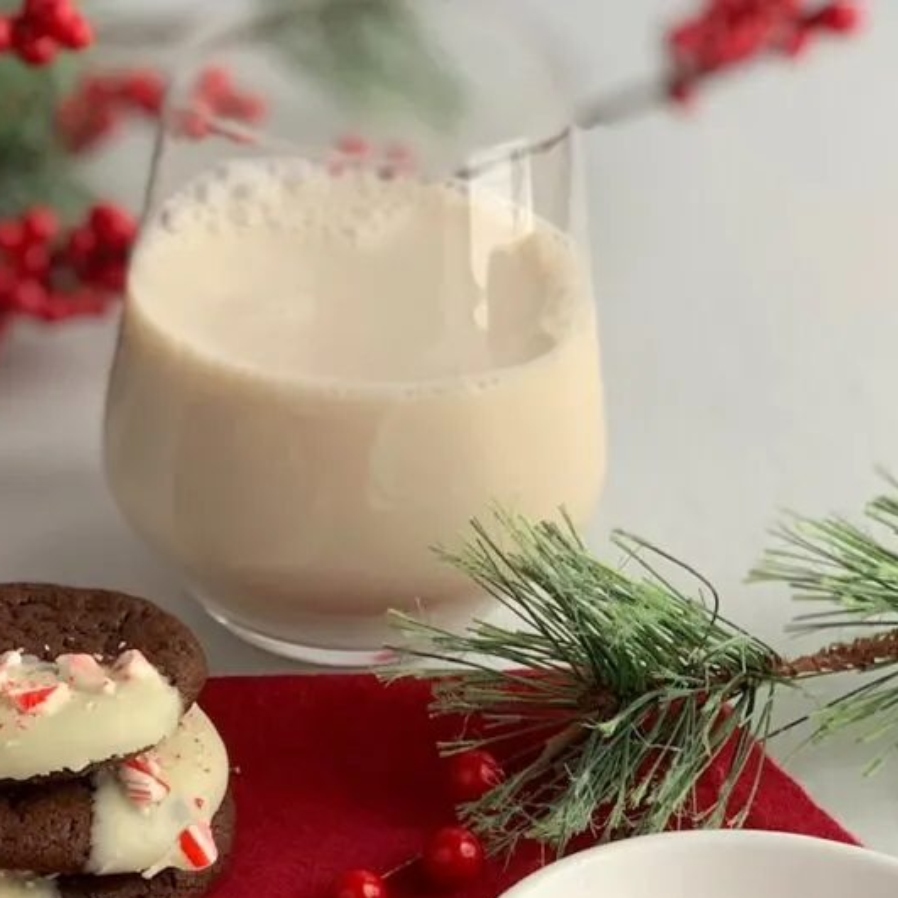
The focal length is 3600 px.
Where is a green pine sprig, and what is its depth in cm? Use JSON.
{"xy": [596, 690], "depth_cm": 58.1}
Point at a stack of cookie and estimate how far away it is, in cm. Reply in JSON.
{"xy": [27, 768], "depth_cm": 54.6}
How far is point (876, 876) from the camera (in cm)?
54.4
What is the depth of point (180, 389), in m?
0.61
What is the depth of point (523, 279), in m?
0.61
